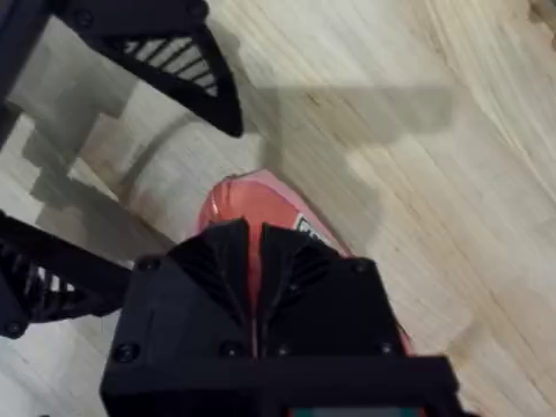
Please tell me the depth of the point at [375, 170] as seen from the camera. I need it in mm. A rough figure will do. 296 millimeters
Looking at this photo, what's the depth of the point at [82, 211]? I need it in mm. A rough figure will do. 290 millimeters
How long would a straight line from the point at [378, 190] to the point at [483, 107] be? I need it in mm. A rough figure will do. 89 millimeters
Say the depth of the point at [192, 160]. I need it in mm. A rough figure will do. 288 millimeters
Estimate how far from the lens the point at [378, 190] is. I need it in mm. A rough figure will do. 299 millimeters
In three-dimensional space, how far apart are the point at [373, 121] and the point at [192, 160]? I need it in mm. A rough figure will do. 126 millimeters
